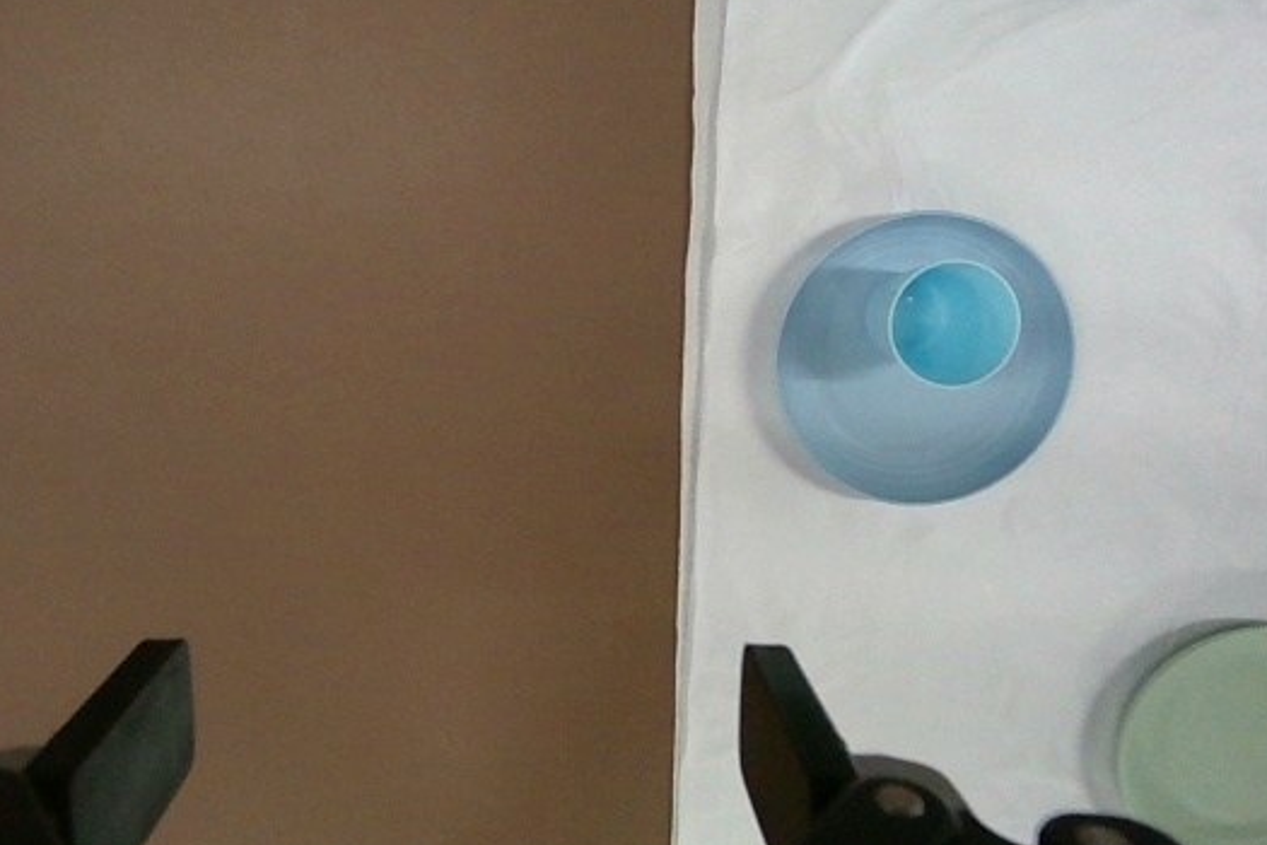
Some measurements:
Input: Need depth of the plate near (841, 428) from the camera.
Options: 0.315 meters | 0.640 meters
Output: 0.640 meters
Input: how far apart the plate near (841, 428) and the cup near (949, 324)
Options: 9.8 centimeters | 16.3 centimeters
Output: 9.8 centimeters
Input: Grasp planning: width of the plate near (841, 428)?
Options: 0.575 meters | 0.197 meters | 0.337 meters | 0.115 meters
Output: 0.197 meters
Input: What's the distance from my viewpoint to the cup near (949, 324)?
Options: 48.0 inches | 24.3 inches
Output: 24.3 inches
